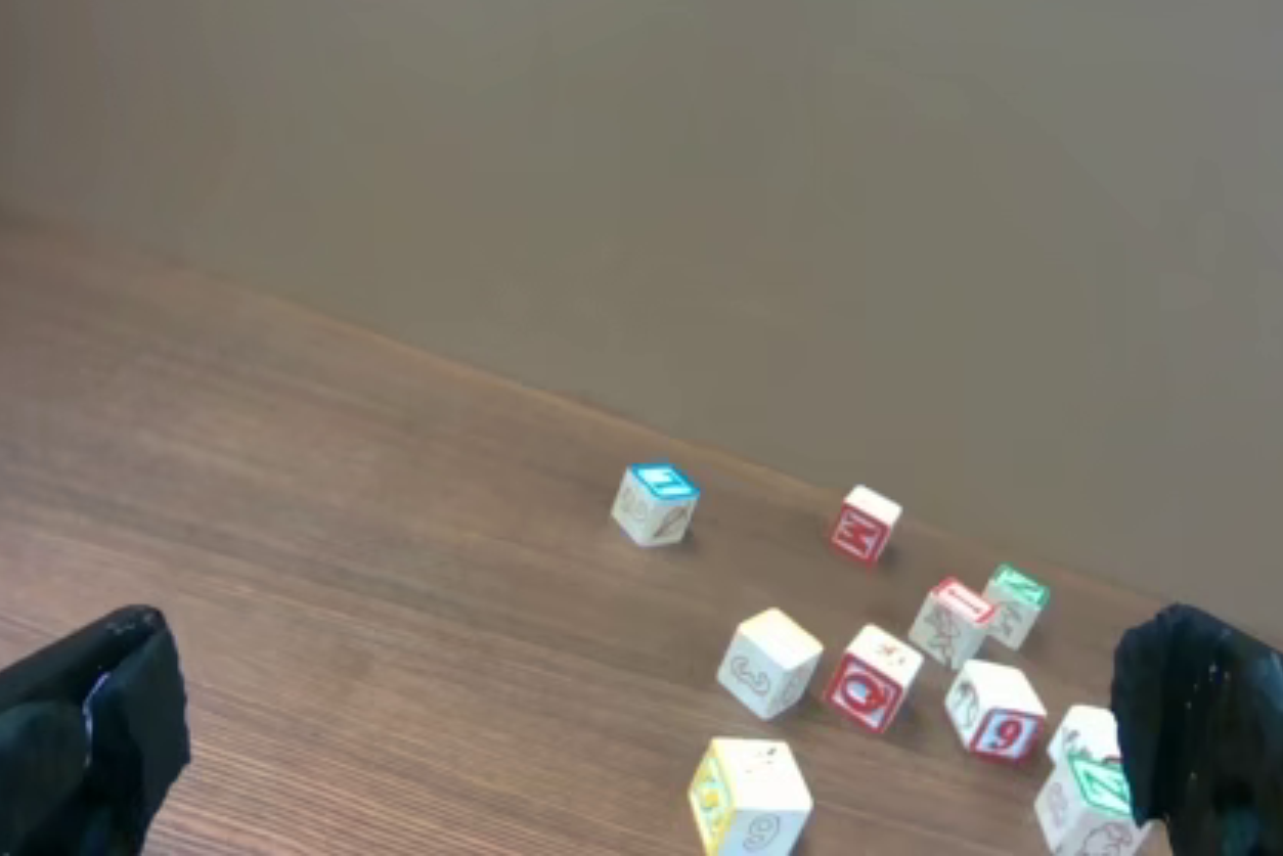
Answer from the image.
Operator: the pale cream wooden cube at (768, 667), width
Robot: Around 36 mm across.
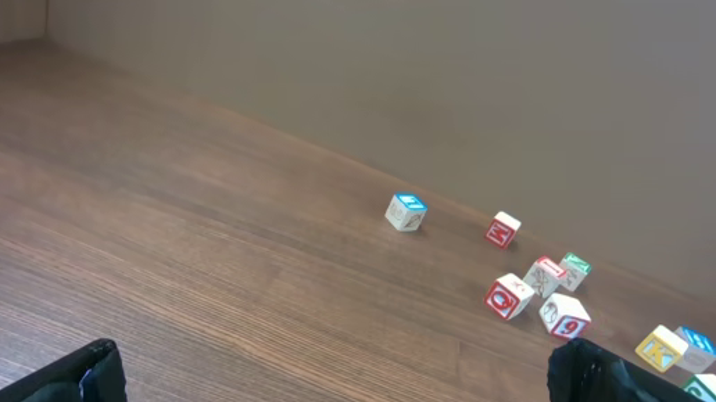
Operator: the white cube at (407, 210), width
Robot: Around 39 mm across.
